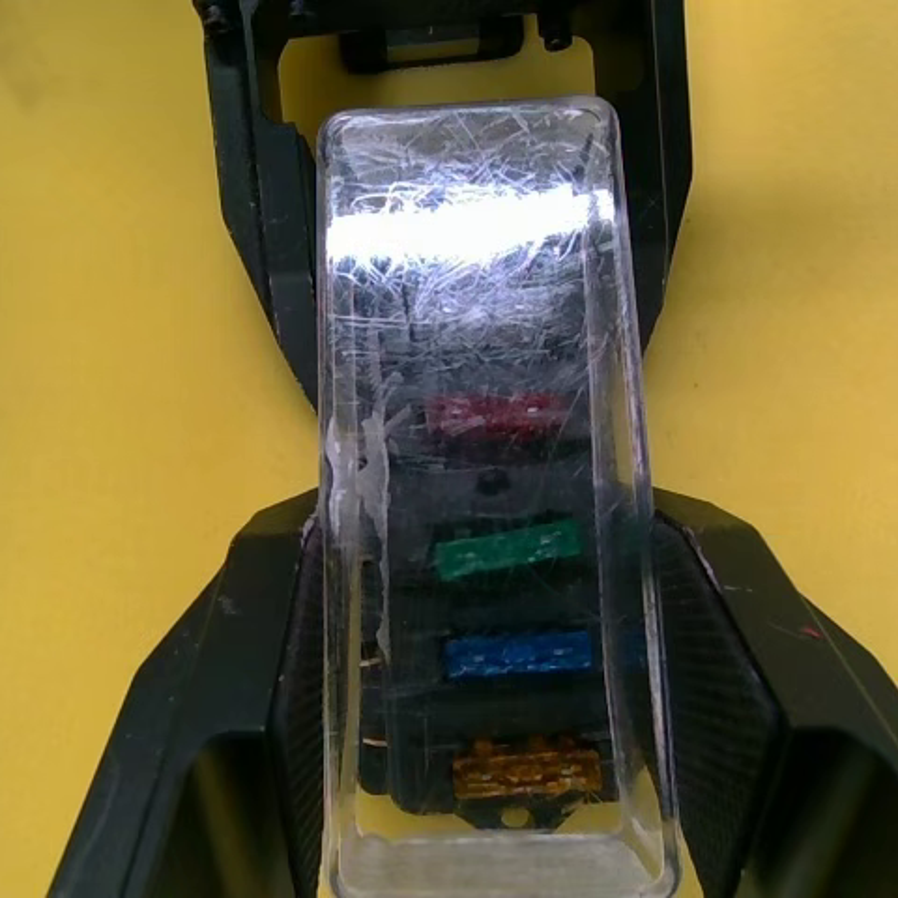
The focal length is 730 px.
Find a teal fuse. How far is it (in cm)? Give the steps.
Position in the image: (550, 541)
Edge pixels: (434, 563), (579, 535)
Span in pixels = sqrt((579 - 434)^2 + (563 - 535)^2) = 148 px
Physical span: about 1.8 cm
Distance from the camera = focal length * physical span / span in pixels = 730 * 1.8 / 148 = 8.9 cm
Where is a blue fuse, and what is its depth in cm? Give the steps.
Position in the image: (526, 653)
Edge pixels: (444, 659), (591, 650)
Span in pixels = sqrt((591 - 444)^2 + (659 - 650)^2) = 147 px
Physical span: about 1.8 cm
Distance from the camera = focal length * physical span / span in pixels = 730 * 1.8 / 147 = 8.9 cm
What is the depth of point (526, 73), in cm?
14.2
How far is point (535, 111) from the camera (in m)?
0.099
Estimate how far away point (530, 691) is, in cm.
8.9
